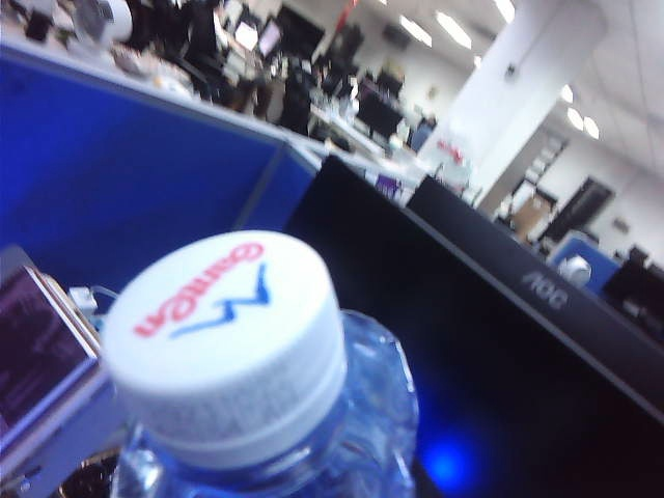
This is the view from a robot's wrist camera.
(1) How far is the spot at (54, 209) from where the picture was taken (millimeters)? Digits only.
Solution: 725
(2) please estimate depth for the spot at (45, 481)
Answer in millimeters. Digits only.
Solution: 486
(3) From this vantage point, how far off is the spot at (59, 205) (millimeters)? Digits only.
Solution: 726
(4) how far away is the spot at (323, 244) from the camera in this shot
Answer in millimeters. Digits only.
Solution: 688
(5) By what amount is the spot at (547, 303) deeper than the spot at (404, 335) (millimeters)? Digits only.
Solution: 157
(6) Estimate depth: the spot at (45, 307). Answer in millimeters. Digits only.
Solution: 501
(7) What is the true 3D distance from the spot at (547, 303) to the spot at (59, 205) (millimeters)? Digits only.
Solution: 782
